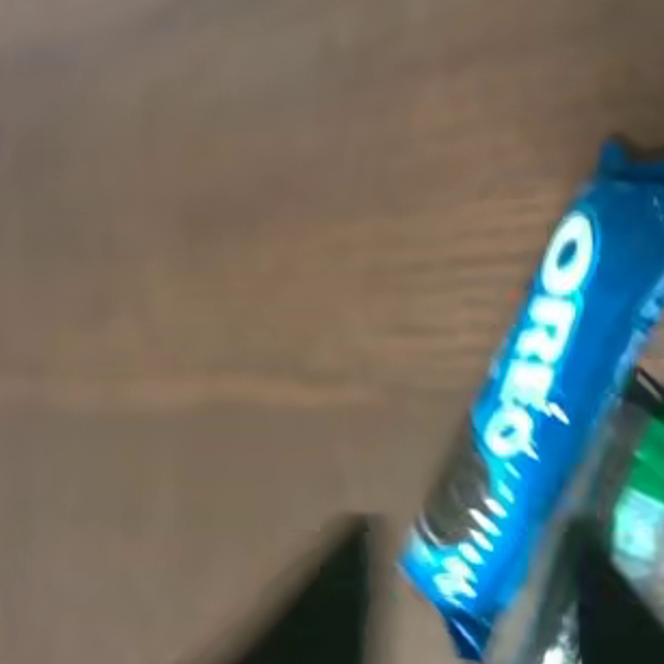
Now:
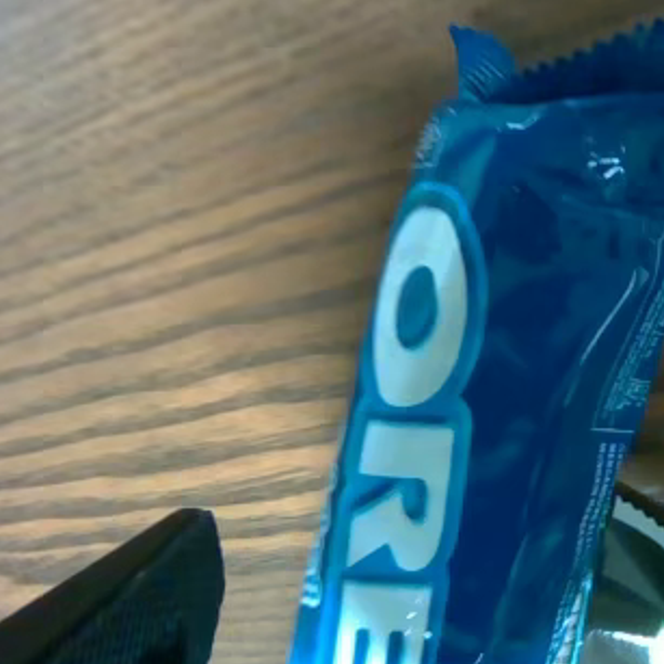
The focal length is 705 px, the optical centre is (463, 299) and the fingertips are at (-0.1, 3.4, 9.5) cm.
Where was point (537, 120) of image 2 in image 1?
[632, 190]
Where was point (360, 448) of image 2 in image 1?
[530, 303]
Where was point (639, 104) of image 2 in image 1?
out of view
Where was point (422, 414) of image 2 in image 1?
[561, 297]
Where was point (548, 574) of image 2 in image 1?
[600, 375]
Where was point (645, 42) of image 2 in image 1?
out of view
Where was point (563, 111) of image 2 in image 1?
[644, 189]
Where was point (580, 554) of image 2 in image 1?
[616, 379]
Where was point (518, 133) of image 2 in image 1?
[623, 193]
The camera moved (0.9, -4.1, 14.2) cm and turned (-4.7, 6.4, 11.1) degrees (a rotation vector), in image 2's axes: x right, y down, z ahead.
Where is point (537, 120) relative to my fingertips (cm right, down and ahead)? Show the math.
In image 1: (632, 190)
Lens distortion: small, but there's too little parallax to triangulate reliably
Depth: about 9.7 cm
Right of the camera = (x - centre x) * depth / focal length = (537 - 463) * 9.7 / 705 = 1.0 cm
Down from the camera = (y - centre y) * depth / focal length = (120 - 299) * 9.7 / 705 = -2.5 cm
Offset = (right, down, depth) - fingertips = (1.0, -2.5, 9.7) - (-0.1, 3.4, 9.5) = (1.1, -5.9, 0.2) cm
Between the fingers? no
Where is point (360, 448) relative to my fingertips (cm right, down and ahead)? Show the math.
In image 1: (530, 303)
Lens distortion: small
Without the rotation = (530, 303) rotated by (4.7, -6.4, -11.1) degrees = (446, 240)
Parallax in y = 240 - 448 = -208 px
Pixels from centre = 240 - 299 = -59 px
Depth = (focal length * move down - pixels from centre * move ahead) / parallax = (705 * (-4.1) - (-59) * 14.2) / (-208) = (-2890.5 - (-837.8)) / (-208) = -2052.7 / (-208) = 9.9 cm
Right of the camera = (x - centre x) * depth / focal length = (360 - 463) * 9.9 / 705 = -1.4 cm
Down from the camera = (y - centre y) * depth / focal length = (448 - 299) * 9.9 / 705 = 2.1 cm
Offset = (right, down, depth) - fingertips = (-1.4, 2.1, 9.9) - (-0.1, 3.4, 9.5) = (-1.3, -1.3, 0.4) cm
Between the fingers? maybe
